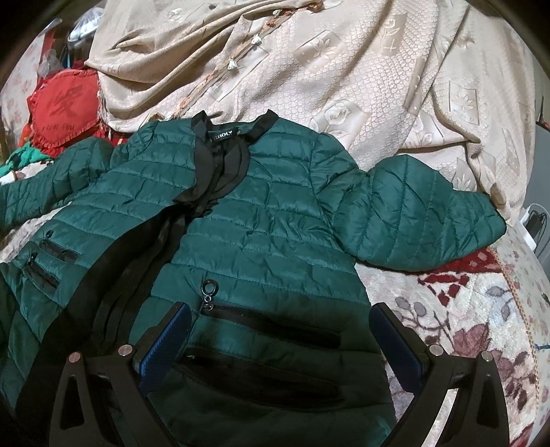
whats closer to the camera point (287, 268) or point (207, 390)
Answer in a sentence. Point (207, 390) is closer.
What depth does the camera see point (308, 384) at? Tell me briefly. Estimated at 4.8 in.
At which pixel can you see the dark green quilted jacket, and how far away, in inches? (261, 220), 10.8 in
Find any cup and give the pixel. This photo doesn't show any cup.
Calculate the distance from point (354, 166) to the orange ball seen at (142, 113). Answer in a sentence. I can't spot any orange ball.
